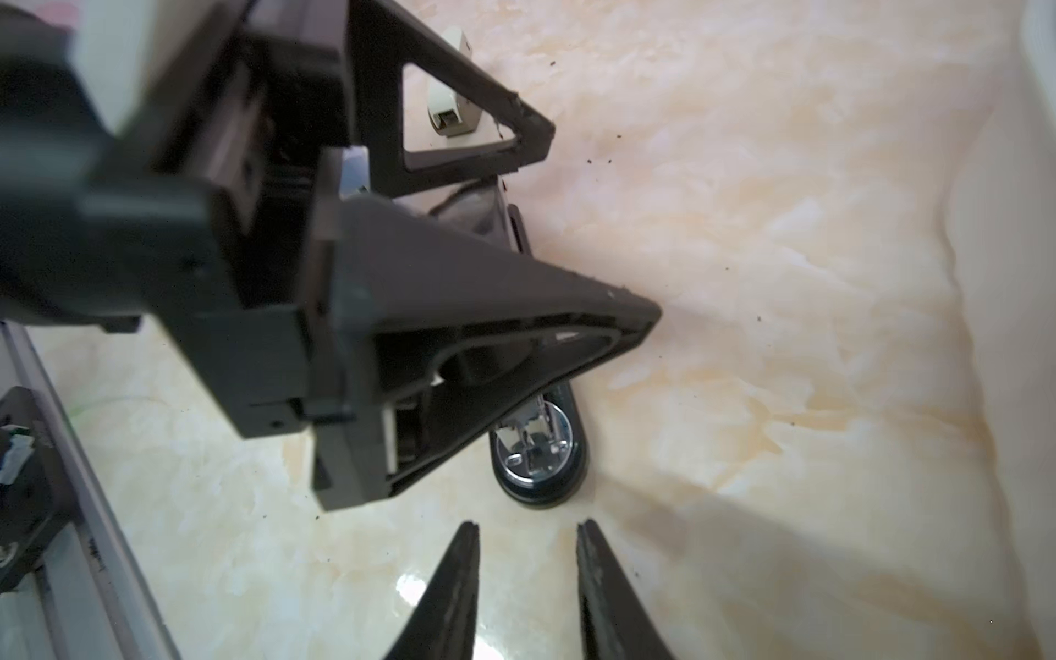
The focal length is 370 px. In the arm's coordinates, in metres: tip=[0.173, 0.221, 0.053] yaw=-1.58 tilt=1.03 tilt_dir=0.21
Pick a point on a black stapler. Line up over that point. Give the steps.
Black stapler: at (537, 460)
Where the gripper would land: (568, 546)
Offset right in the picture: about -0.006 m
Offset up in the picture: about 0.026 m
Picture right, in the arm's axes = (cos(yaw), sin(yaw)) = (cos(-1.58), sin(-1.58)) = (-0.009, -1.000)
Picture up, in the arm's axes = (-sin(yaw), cos(yaw)) = (1.000, -0.009)
Move = offset right * picture right + offset up * picture up = -0.006 * (-0.009, -1.000) + 0.026 * (1.000, -0.009) = (0.026, 0.006) m
New position = tip + move = (0.173, 0.221) + (0.026, 0.006) = (0.199, 0.227) m
Length of the move = sqrt(0.026^2 + 0.006^2) = 0.027 m
Lined up before moving (within 0.02 m)? 0.027 >= 0.02, so no
